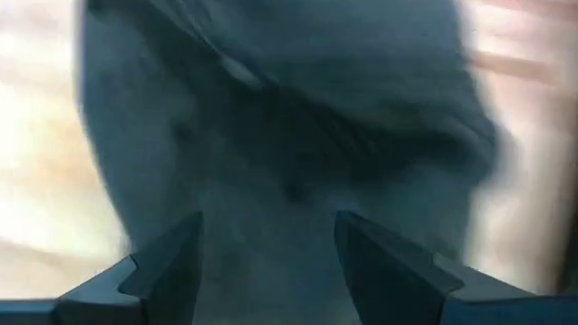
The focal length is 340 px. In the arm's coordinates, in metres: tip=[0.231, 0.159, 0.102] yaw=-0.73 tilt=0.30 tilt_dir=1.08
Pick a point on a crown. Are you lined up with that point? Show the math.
Crown: at (276, 142)
Where the gripper would land: (274, 190)
Gap right in the image ≈ 0.001 m
Gap up in the image ≈ 0.032 m
Image right, in the arm's axes = (cos(yaw), sin(yaw)) = (cos(-0.73), sin(-0.73)) = (0.745, -0.667)
Image up, in the arm's axes = (-sin(yaw), cos(yaw)) = (0.667, 0.745)
Move = gap right × image right + gap up × image up = 0.001 × (0.745, -0.667) + 0.032 × (0.667, 0.745) = (0.022, 0.023) m
Goal = tip + move = (0.231, 0.159) + (0.022, 0.023) = (0.253, 0.182) m
Distance to move = √(0.022² + 0.023²) = 0.032 m
Lined up (within 0.02 m)? 0.032 ≥ 0.02, so no
